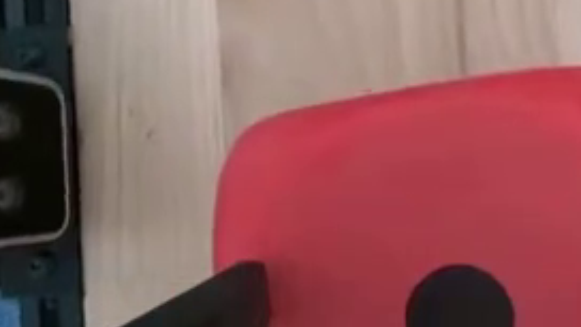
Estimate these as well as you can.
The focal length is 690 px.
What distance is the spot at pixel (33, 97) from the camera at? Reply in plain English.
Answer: In camera coordinates, the spot at pixel (33, 97) has a depth of 18.1 centimeters.
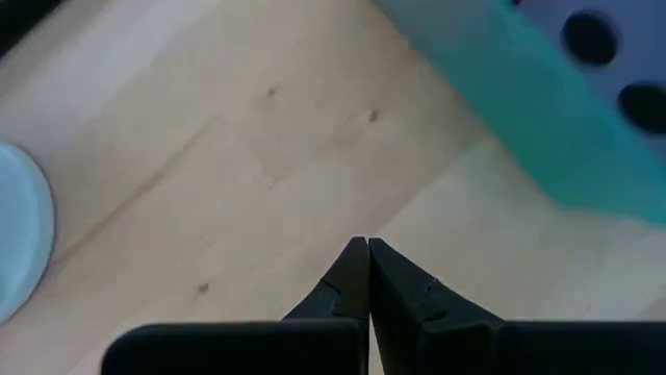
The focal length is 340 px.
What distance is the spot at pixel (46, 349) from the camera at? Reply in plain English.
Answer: In camera coordinates, the spot at pixel (46, 349) has a depth of 16.3 centimeters.
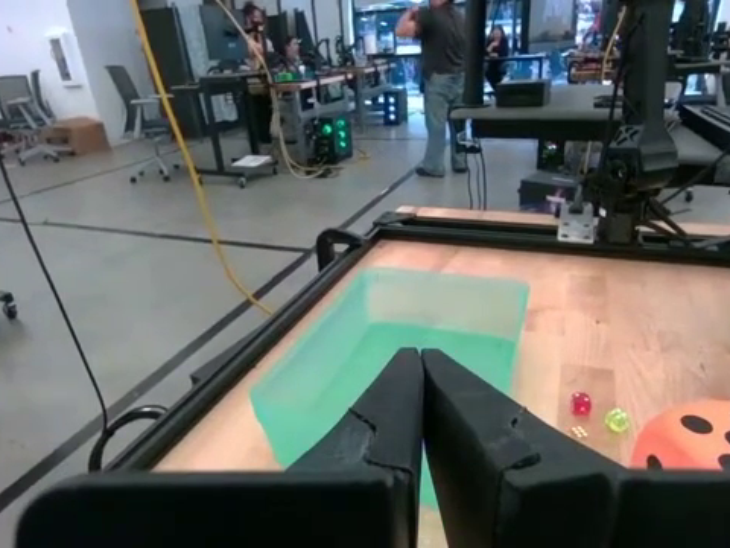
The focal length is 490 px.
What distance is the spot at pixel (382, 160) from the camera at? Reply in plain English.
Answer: In camera coordinates, the spot at pixel (382, 160) has a depth of 485.8 centimeters.
